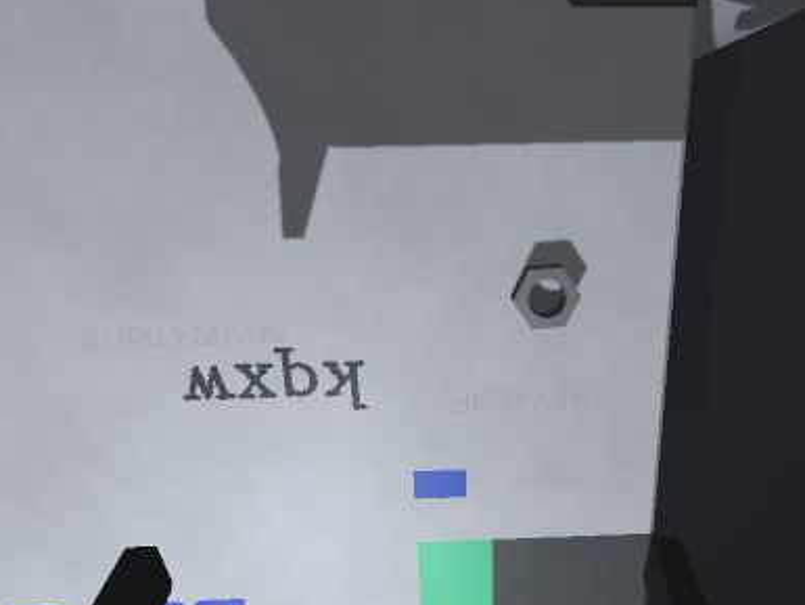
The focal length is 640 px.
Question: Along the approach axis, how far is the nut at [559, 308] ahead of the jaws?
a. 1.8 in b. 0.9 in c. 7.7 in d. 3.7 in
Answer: d.

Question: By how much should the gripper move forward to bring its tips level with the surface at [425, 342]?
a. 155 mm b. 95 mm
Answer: b.

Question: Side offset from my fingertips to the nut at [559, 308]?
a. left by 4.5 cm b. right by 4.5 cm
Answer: b.

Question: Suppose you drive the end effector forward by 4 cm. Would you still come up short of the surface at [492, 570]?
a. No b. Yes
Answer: b.

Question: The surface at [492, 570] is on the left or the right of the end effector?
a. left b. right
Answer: b.

